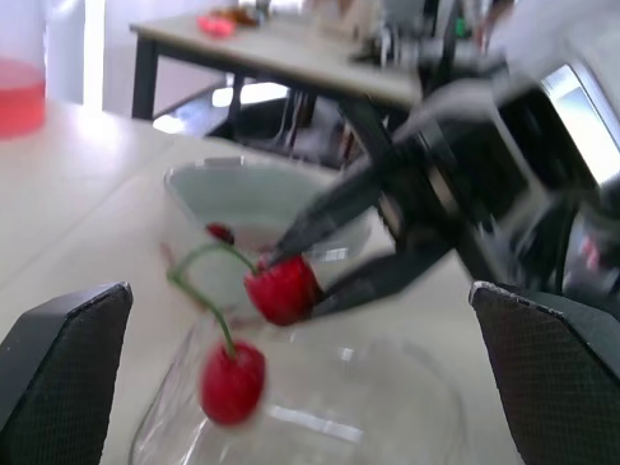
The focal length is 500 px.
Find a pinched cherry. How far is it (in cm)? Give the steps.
Position in the image: (232, 381)
Endpoints: (200, 384), (265, 384)
Size in the image = 265 - 200 = 65 px
True size ≈ 3.7 cm
Depth = focal length * true size / size in the image = 500 * 3.7 / 65 = 28.5 cm
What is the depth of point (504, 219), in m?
0.18
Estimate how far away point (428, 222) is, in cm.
20.0
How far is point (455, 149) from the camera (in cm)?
18.3
